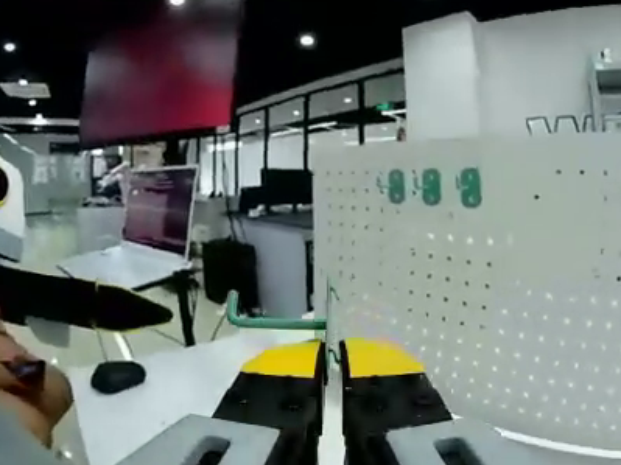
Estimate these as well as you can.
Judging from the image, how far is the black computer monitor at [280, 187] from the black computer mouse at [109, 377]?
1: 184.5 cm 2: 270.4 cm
2

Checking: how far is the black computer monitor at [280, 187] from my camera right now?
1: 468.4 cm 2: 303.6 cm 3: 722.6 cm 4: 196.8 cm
2

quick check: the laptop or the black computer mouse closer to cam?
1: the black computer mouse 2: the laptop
1

